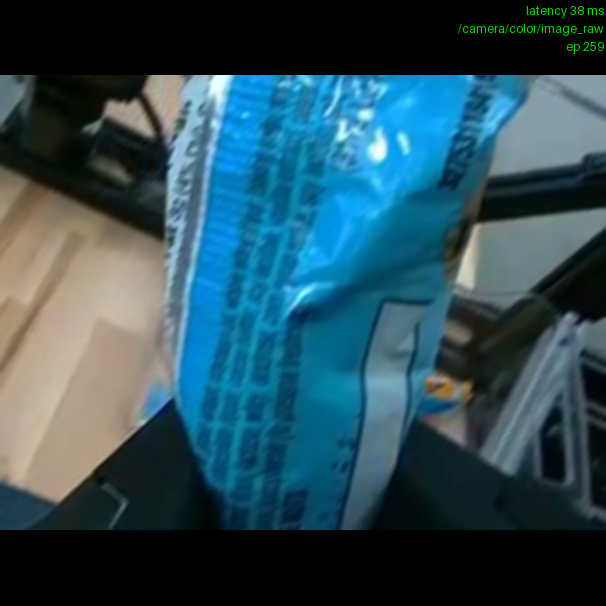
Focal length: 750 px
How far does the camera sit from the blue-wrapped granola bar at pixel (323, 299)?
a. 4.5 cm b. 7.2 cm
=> b
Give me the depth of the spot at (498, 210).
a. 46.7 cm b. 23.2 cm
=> a
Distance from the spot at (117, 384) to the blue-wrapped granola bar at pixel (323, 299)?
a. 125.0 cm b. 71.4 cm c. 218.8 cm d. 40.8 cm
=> d
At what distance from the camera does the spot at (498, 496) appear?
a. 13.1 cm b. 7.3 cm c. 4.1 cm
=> b
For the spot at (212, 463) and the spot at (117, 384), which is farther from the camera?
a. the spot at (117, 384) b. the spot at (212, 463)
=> a
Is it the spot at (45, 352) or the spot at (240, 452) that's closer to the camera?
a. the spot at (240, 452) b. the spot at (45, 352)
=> a
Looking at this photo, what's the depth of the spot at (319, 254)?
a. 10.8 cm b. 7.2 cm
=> b
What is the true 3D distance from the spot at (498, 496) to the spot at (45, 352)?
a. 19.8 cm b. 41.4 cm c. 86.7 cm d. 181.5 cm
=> b
